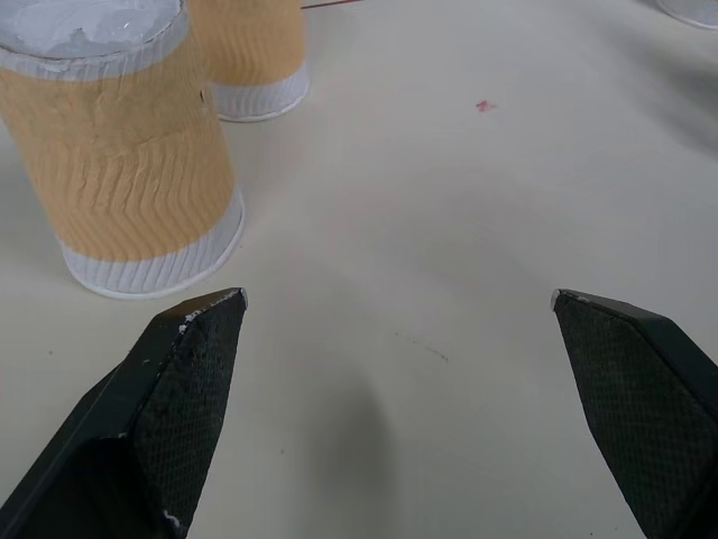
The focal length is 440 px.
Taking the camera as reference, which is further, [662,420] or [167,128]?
[167,128]

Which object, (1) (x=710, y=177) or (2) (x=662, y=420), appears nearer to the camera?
(2) (x=662, y=420)

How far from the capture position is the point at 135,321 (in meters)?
0.162

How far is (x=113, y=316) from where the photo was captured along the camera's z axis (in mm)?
162

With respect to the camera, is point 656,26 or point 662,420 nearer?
point 662,420

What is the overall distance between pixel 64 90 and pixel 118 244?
0.174 feet

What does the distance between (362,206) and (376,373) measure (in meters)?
0.080

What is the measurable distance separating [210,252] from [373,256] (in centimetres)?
6.6

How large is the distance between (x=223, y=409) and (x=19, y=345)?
11.4cm

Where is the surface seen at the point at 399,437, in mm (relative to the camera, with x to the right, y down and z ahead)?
(14, 57, 150)

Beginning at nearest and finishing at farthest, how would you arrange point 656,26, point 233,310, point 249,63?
1. point 233,310
2. point 249,63
3. point 656,26

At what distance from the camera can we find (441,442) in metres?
0.149

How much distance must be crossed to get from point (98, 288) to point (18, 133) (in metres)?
0.062

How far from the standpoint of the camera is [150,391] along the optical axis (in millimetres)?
62

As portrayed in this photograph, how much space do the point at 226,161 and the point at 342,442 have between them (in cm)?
10.9

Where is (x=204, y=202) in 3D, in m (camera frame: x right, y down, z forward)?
(-0.054, -0.024, 0.155)

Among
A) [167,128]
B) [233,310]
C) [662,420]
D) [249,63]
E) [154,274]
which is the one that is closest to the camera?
[662,420]

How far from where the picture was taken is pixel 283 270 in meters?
0.181

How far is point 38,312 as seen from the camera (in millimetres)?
159

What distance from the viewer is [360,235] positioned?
19.6cm

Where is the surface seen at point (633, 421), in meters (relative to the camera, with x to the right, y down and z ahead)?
(0.046, 0.025, 0.073)

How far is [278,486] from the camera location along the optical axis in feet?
0.444

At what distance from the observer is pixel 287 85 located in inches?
8.97
